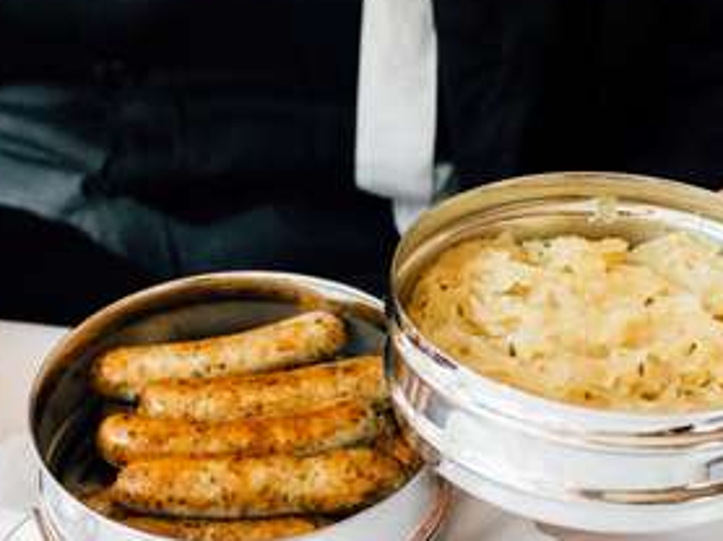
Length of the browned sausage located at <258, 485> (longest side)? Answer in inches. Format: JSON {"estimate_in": 4}
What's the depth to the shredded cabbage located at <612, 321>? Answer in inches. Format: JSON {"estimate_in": 27}
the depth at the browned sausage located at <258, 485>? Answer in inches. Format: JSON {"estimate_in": 28}
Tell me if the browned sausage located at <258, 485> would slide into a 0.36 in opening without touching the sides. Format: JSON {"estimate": false}
